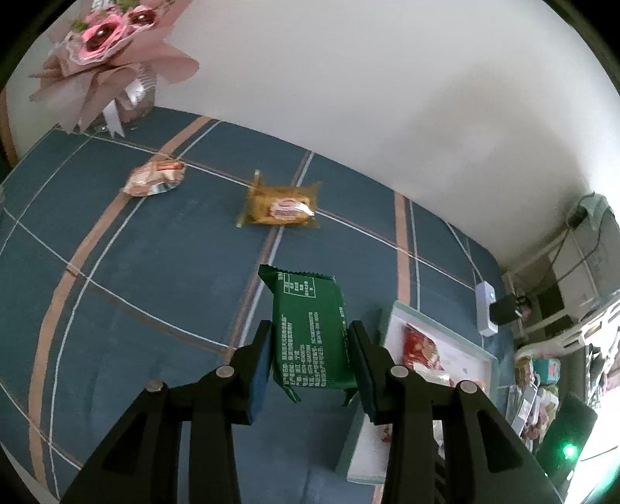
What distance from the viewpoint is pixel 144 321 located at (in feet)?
0.664

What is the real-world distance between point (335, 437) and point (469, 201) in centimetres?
54.5

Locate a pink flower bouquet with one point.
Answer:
(104, 58)

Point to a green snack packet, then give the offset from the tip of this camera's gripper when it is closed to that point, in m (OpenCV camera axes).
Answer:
(310, 329), offset (0.001, -0.005, -0.021)

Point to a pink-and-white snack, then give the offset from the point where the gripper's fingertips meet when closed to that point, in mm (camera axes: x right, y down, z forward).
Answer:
[155, 178], offset (-199, -148, 117)

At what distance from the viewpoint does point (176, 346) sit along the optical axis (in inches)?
8.12

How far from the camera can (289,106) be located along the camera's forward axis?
366mm

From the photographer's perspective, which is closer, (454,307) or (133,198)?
(133,198)

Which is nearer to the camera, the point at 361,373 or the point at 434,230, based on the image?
the point at 361,373

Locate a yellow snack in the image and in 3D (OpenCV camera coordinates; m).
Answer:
(281, 206), at (-0.034, -0.074, 0.283)

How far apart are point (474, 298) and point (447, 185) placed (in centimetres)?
25.6

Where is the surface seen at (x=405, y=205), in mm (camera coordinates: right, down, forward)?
(208, -131, 471)

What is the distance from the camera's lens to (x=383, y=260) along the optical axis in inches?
14.38

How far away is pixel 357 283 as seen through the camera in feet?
1.068

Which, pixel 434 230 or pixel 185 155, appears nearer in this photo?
pixel 185 155

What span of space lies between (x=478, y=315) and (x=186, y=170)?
1.994 feet

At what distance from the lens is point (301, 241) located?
32.4cm

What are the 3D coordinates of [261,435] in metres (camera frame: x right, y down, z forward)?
(-0.048, 0.171, 0.194)

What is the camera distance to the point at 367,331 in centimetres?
29.6

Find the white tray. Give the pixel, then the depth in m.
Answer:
[445,333], 0.320 m

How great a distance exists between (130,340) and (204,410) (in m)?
0.205

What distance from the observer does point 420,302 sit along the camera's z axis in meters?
0.356
